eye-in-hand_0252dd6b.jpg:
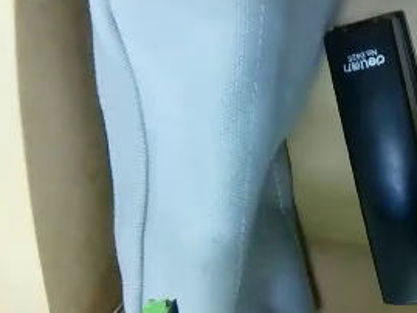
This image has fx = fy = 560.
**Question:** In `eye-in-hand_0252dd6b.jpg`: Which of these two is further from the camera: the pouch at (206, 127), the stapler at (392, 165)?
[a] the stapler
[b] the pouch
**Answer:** [a] the stapler

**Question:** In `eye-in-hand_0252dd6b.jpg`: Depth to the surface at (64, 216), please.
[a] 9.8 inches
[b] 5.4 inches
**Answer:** [a] 9.8 inches

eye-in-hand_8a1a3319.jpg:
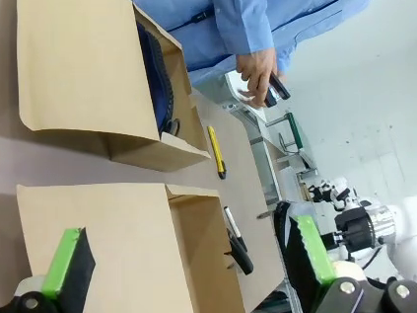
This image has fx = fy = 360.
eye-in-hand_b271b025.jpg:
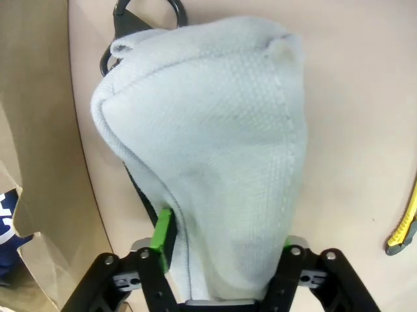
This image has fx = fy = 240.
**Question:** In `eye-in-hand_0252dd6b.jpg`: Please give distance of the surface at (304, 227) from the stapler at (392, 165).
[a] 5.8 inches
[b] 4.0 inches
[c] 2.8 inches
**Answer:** [c] 2.8 inches

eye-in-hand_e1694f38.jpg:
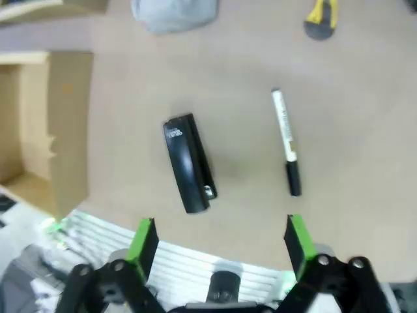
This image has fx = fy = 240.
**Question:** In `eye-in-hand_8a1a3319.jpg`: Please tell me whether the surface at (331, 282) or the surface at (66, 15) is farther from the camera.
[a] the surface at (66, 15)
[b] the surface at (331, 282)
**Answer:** [a] the surface at (66, 15)

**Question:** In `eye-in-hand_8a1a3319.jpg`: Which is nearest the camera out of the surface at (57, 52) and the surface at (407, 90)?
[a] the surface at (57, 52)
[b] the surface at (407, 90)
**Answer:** [a] the surface at (57, 52)

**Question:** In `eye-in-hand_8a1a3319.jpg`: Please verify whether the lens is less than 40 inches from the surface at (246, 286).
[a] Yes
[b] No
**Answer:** [a] Yes

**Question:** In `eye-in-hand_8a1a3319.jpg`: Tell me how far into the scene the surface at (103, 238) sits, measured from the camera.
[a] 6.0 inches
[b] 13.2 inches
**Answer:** [b] 13.2 inches

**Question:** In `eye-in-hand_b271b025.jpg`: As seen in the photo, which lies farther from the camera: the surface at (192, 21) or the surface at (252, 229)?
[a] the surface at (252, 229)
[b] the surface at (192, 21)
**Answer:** [b] the surface at (192, 21)

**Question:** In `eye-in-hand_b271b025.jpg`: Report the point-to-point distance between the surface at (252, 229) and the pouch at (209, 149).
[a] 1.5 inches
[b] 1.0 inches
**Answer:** [a] 1.5 inches

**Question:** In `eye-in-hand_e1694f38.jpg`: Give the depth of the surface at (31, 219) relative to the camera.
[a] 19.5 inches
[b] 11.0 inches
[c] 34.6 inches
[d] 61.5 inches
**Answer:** [a] 19.5 inches

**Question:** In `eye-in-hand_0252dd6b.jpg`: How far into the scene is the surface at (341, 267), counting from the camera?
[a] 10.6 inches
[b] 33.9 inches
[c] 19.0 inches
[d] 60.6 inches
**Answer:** [a] 10.6 inches

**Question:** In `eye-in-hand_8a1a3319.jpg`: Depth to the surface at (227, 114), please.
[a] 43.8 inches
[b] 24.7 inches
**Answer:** [a] 43.8 inches

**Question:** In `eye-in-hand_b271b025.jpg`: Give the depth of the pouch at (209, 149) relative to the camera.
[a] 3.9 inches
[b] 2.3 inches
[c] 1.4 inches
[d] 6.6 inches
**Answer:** [a] 3.9 inches

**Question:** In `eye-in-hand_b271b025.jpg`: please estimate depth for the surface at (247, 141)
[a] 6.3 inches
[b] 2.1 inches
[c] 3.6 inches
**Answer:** [c] 3.6 inches

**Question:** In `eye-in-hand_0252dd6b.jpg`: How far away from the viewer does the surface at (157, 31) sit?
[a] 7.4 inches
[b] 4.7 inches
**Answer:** [a] 7.4 inches

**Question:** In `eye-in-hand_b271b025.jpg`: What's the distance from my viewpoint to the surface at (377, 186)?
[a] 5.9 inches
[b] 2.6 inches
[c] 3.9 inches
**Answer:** [a] 5.9 inches

